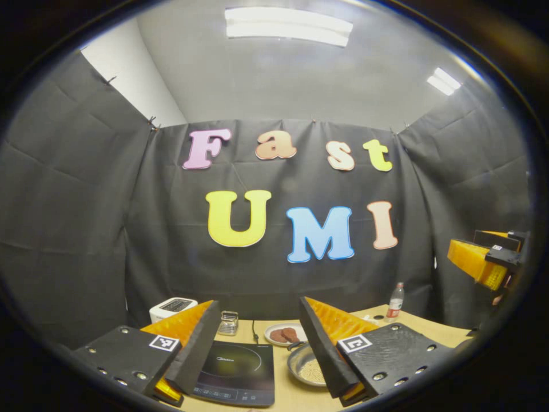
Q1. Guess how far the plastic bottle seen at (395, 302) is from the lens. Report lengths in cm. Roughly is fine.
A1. The depth is 58 centimetres.

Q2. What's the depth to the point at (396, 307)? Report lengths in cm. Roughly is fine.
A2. Its depth is about 56 centimetres.

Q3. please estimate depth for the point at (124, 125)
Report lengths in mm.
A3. About 824 millimetres.

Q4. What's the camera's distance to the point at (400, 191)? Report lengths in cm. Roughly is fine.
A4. Estimated at 105 centimetres.

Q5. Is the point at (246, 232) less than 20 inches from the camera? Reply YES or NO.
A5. NO

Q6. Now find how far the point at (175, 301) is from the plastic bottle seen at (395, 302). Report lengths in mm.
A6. Looks like 951 millimetres.

